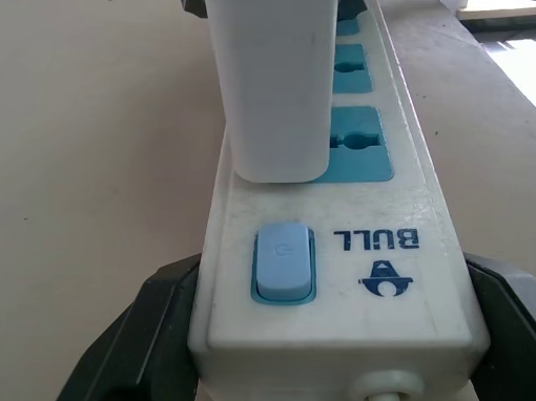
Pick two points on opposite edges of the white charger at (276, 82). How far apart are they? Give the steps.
Physical size: about 2.4 cm
Edge pixels: (220, 82), (332, 82)
Size in pixels = 332 - 220 = 112 px
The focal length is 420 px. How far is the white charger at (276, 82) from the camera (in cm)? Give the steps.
Depth = focal length * physical size / size in pixels = 420 * 2.4 / 112 = 9.0 cm
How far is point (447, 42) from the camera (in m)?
0.24
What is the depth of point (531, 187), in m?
0.15
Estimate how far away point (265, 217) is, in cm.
9.7
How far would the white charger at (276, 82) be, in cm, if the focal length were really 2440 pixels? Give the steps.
Depth = focal length * physical size / size in pixels = 2440 * 2.4 / 112 = 52.3 cm
